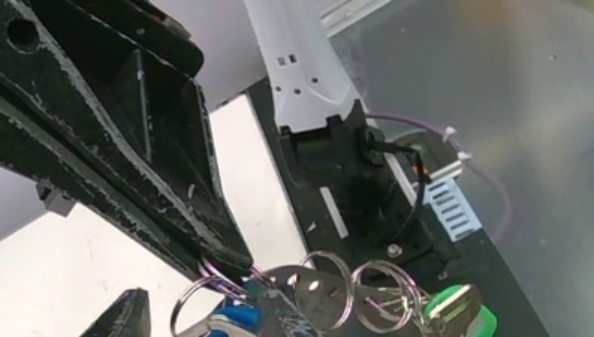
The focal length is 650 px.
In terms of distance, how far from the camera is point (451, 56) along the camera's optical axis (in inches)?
30.49

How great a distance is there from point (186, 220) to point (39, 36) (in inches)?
2.37

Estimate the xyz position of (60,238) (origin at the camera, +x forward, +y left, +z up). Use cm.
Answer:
(88.0, 33.4, -9.9)

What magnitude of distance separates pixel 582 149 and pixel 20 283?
2.333 ft

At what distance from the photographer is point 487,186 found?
0.664 m

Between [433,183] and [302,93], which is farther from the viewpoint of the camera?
[433,183]

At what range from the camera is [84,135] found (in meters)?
0.160

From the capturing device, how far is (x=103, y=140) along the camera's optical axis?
0.524 feet

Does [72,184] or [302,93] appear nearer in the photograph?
[72,184]

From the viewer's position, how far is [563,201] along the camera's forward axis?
626 millimetres

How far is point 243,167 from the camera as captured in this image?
0.812 m

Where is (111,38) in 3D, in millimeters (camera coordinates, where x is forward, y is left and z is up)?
(194, 56, 39)

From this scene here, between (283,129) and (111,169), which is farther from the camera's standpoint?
(283,129)

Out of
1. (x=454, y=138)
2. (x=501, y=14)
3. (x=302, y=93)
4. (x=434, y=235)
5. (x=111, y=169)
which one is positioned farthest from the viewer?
(x=501, y=14)

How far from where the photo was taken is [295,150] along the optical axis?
0.603 meters

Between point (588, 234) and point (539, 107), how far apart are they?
0.495 feet

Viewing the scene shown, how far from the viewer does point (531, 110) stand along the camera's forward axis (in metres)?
0.694

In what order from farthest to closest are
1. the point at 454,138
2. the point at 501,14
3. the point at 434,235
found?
1. the point at 501,14
2. the point at 454,138
3. the point at 434,235

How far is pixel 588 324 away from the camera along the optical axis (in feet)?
1.825

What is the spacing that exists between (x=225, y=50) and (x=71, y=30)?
27.96 inches

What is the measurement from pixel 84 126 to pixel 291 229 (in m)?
0.575

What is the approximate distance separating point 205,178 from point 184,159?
0.036ft

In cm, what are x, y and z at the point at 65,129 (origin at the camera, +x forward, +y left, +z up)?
(16.1, 5.9, 1.0)
